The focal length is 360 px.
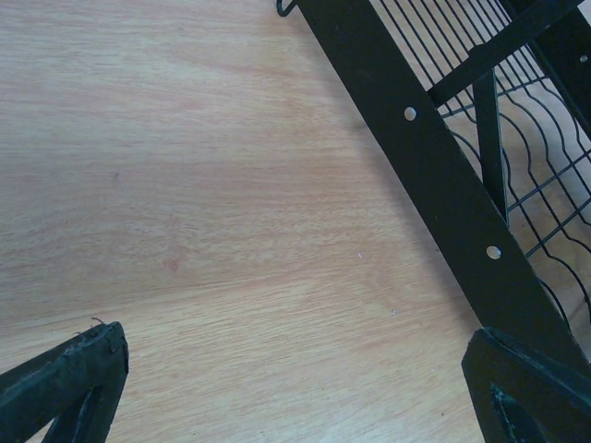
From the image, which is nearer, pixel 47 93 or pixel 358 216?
pixel 47 93

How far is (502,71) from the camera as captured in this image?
0.377 meters

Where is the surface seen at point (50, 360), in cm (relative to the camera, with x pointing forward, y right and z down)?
(7.1, -4.8, 2.8)

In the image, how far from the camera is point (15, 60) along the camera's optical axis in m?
0.193

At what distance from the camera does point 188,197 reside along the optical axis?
208mm

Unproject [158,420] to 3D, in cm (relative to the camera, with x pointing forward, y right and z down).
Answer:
(16.8, -6.3, 9.5)

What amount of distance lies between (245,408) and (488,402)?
5.32 inches

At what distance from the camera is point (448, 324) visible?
0.254 meters

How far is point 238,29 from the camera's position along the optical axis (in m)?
0.261

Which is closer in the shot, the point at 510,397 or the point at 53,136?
the point at 510,397

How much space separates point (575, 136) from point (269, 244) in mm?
405

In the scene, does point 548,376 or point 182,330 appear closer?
point 548,376

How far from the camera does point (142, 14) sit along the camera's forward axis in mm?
234

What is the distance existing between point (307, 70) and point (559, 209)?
0.282 metres

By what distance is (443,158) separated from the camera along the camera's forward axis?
222 mm

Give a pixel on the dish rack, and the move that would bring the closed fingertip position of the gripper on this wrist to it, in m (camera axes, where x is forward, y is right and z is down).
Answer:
[433,157], offset (0.131, 0.088, -0.072)

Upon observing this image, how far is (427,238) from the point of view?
0.890 ft

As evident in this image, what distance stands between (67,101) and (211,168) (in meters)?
0.085
